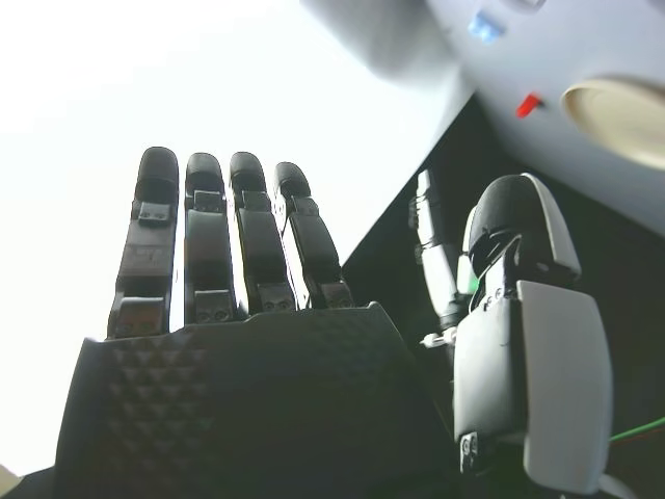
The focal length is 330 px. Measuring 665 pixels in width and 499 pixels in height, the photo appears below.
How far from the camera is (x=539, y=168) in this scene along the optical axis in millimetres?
661

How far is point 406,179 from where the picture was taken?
1.921 feet

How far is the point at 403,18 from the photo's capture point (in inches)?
14.27

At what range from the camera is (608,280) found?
60.5 cm

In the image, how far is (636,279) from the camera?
579 mm

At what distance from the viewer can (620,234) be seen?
60.3cm

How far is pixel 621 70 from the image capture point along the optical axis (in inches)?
10.48

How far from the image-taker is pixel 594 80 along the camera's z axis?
29.6cm
